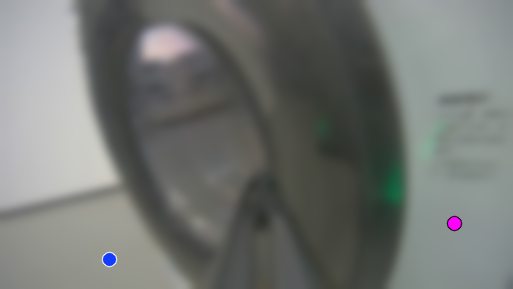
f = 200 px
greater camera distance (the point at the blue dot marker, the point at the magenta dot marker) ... the point at the blue dot marker
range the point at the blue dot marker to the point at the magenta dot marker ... 104.6 centimetres
